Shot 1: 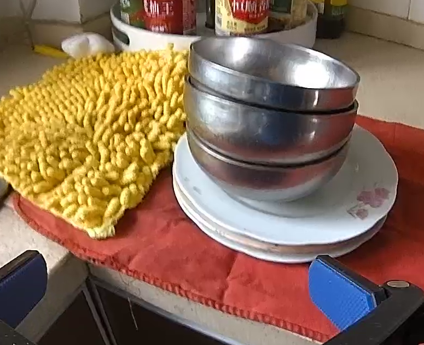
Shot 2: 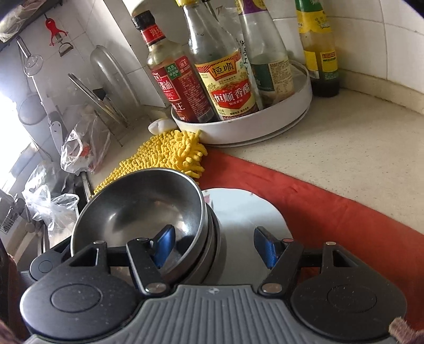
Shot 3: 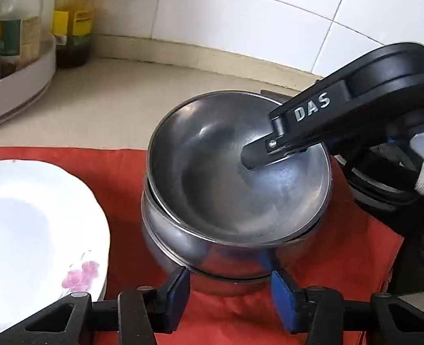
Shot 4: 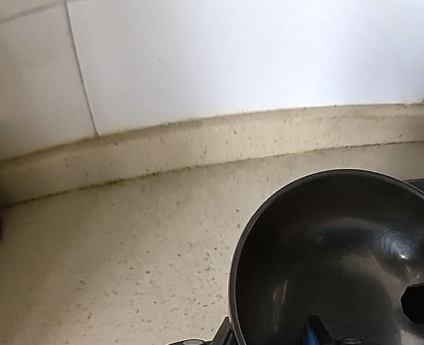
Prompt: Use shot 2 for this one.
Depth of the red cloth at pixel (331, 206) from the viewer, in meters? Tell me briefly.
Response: About 0.193 meters.

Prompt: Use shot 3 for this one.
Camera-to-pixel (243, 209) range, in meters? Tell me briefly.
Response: Roughly 0.163 meters.

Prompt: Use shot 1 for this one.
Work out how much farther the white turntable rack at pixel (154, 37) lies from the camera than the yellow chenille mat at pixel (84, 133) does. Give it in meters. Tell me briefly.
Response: About 0.119 meters further away.

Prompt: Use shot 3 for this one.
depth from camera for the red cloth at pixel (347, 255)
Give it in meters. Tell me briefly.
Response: Approximately 0.237 meters.

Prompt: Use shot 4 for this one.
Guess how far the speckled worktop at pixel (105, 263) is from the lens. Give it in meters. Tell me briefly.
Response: 0.263 meters or so.

